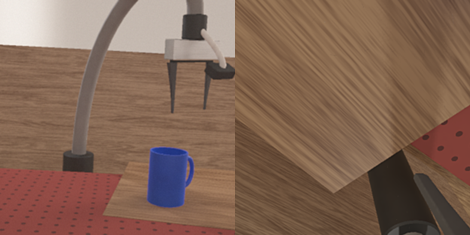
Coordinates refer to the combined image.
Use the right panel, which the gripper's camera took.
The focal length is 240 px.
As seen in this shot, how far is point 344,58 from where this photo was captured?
269 millimetres

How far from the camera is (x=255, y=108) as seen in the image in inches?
11.19

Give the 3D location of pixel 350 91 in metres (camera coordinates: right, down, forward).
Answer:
(-0.003, -0.030, 0.288)

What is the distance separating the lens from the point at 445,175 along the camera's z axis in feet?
5.454

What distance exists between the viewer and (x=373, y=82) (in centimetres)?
28.6

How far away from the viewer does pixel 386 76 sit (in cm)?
28.4

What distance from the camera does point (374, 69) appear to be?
10.95 inches

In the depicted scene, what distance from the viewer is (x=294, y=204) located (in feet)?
1.867

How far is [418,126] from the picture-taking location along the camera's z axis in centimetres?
32.1

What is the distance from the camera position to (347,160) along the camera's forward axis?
336 mm

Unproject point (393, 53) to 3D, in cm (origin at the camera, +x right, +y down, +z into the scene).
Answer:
(4.2, -6.7, 27.2)
